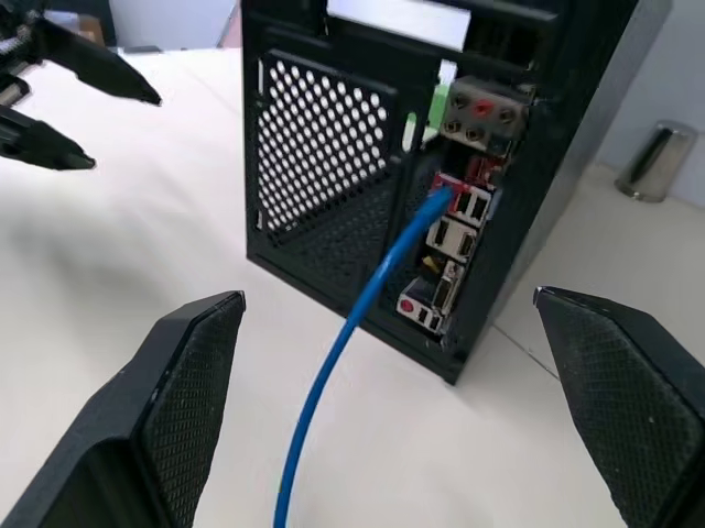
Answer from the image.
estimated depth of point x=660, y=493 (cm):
6
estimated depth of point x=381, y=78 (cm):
21
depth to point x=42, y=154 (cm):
25
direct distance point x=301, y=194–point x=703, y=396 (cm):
24
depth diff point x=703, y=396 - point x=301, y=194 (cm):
-22
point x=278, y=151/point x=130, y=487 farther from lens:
point x=278, y=151
